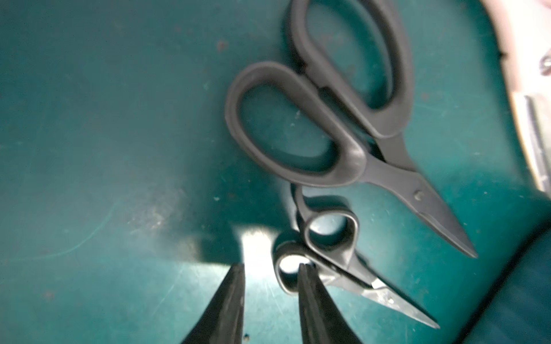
What is the distance between the surface at (437, 17) and the surface at (180, 101), measured point to point? Roughly is fine.
About 108 millimetres
What is the distance between the surface at (251, 289) and the surface at (402, 75), measured point to point? Roughly is fine.
About 119 millimetres
What is the distance between the surface at (77, 183) and the surface at (302, 226), measured point to point? Roughly is fine.
About 95 millimetres
